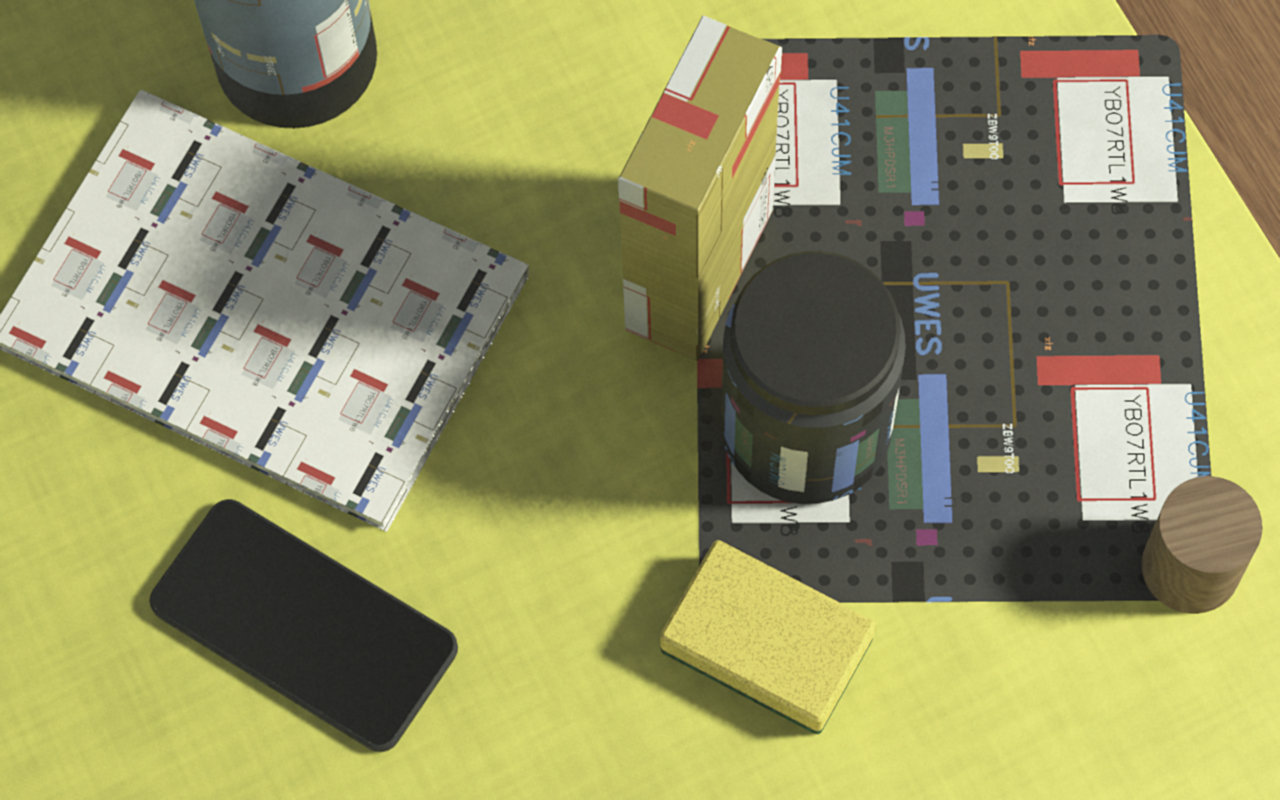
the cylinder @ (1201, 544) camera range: 1.52 m
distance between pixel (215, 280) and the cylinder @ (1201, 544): 0.52 m
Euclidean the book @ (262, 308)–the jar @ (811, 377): 0.32 m
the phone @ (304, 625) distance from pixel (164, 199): 0.25 m
